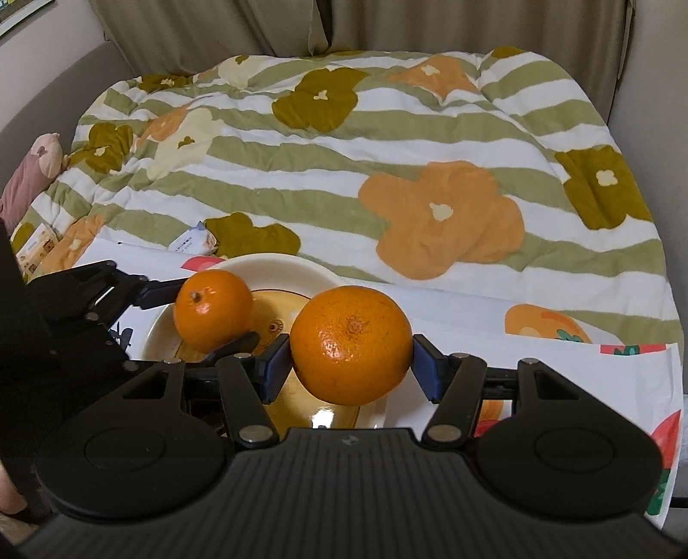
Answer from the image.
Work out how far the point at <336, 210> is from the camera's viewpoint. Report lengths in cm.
53.8 centimeters from the camera.
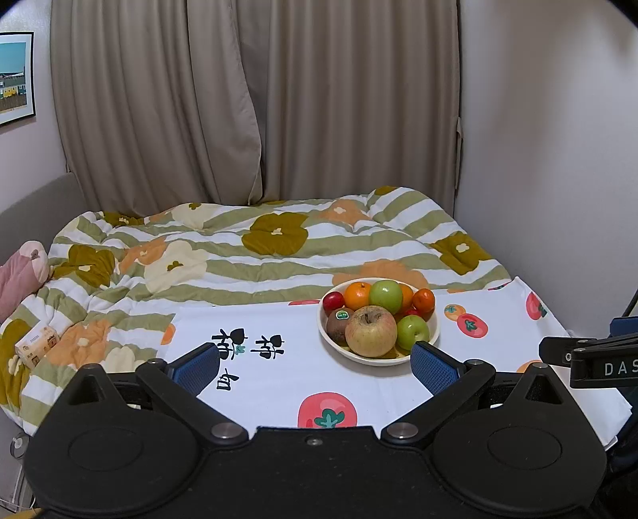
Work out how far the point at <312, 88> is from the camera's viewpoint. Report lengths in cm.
116.5 centimeters from the camera.
